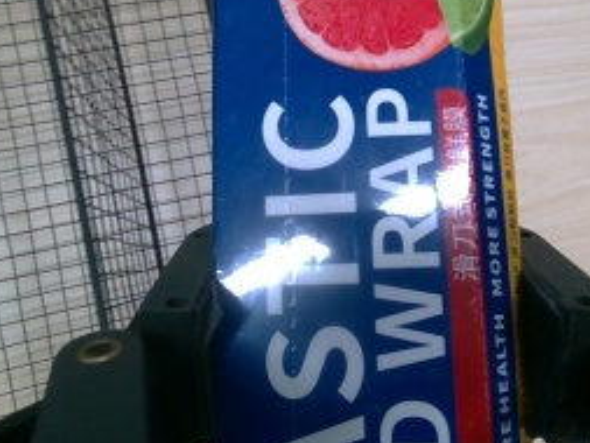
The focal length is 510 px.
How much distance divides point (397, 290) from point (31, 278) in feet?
1.098

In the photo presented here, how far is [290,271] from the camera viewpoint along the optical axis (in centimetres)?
6.8

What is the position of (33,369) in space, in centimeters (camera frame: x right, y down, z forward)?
(-17.3, 9.8, 33.9)

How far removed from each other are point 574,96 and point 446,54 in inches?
14.40

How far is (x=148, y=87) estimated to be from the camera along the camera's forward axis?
13.98 inches

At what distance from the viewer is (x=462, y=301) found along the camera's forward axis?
0.220 ft

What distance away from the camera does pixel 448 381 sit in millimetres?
66

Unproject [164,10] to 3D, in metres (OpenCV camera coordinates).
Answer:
(-0.092, -0.148, 0.359)

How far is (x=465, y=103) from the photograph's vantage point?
2.82 inches

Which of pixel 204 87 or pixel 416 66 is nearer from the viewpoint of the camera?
pixel 416 66

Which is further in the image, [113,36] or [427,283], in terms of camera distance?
[113,36]

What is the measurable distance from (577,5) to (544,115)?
92 mm

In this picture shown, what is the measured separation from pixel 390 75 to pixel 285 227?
0.087ft

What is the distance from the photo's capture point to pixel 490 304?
0.068m

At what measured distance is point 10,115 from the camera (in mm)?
348

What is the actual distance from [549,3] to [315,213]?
0.402 metres

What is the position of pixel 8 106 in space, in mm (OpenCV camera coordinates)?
(-194, -78, 348)

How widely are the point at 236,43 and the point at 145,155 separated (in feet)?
0.968

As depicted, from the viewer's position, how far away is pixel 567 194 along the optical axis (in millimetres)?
370

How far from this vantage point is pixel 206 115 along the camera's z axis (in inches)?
14.05

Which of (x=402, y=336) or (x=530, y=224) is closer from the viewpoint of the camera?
(x=402, y=336)
